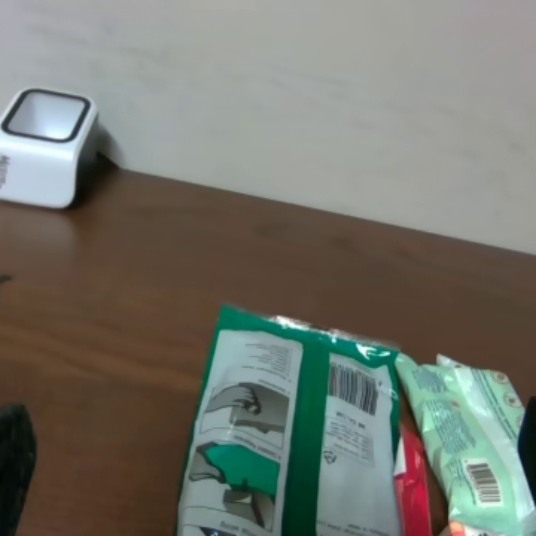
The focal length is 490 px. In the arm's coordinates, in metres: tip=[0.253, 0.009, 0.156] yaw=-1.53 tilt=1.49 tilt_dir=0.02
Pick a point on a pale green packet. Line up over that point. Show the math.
Pale green packet: at (466, 402)
Where the gripper would land: below the image
Error right in the image ≈ 0.161 m
Error up in the image ≈ 0.176 m
Image right, in the arm's axes = (cos(yaw), sin(yaw)) = (cos(-1.53), sin(-1.53)) = (0.041, -0.999)
Image up, in the arm's axes = (-sin(yaw), cos(yaw)) = (0.999, 0.041)
Move = error right * image right + error up * image up = 0.161 * (0.041, -0.999) + 0.176 * (0.999, 0.041) = (0.182, -0.154) m
Goal = tip + move = (0.253, 0.009) + (0.182, -0.154) = (0.435, -0.145) m
Distance to move = sqrt(0.182^2 + (-0.154)^2) = 0.238 m
Lined up before moving (within 0.02 m)? 0.238 >= 0.02, so no
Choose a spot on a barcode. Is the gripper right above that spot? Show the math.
Barcode: at (353, 387)
Where the gripper would land: below the image
Error right in the image ≈ 0.083 m
Error up in the image ≈ 0.180 m
Image right, in the arm's axes = (cos(yaw), sin(yaw)) = (cos(-1.53), sin(-1.53)) = (0.041, -0.999)
Image up, in the arm's axes = (-sin(yaw), cos(yaw)) = (0.999, 0.041)
Move = error right * image right + error up * image up = 0.083 * (0.041, -0.999) + 0.180 * (0.999, 0.041) = (0.183, -0.076) m
Goal = tip + move = (0.253, 0.009) + (0.183, -0.076) = (0.436, -0.067) m
Distance to move = sqrt(0.183^2 + (-0.076)^2) = 0.198 m
Lined up (within 0.02 m)? 0.198 >= 0.02, so no
